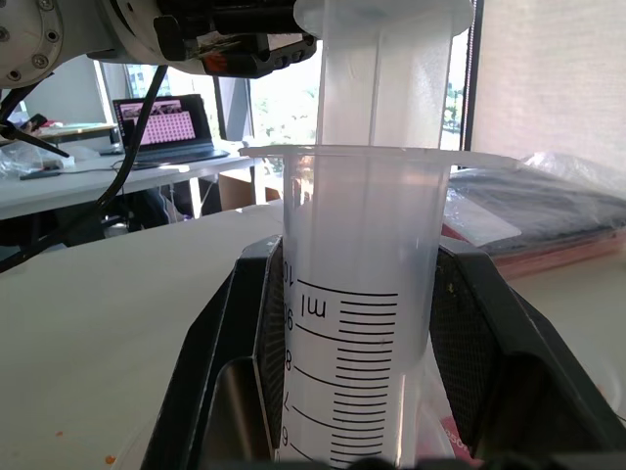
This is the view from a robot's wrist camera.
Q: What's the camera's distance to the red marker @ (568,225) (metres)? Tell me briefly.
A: I can't answer that: there isn't a red marker in the photo.
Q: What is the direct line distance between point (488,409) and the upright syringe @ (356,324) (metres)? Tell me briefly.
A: The actual distance between point (488,409) and the upright syringe @ (356,324) is close to 0.028 m.
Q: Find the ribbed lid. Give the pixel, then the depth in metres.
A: This photo doesn't show any ribbed lid.
